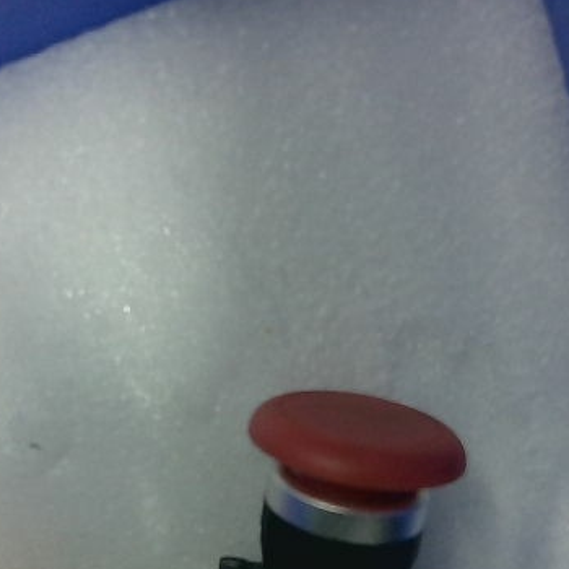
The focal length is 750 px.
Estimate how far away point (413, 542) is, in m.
0.134
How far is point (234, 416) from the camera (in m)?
0.154
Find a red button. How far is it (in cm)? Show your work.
Location: (332, 438)
Endpoints: (251, 425), (463, 459)
Size in pixels = sqrt((463 - 251)^2 + (459 - 425)^2) = 215 px
Real size: about 3.7 cm
Distance from the camera = focal length * real size / size in pixels = 750 * 3.7 / 215 = 12.9 cm
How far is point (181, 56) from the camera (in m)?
0.139
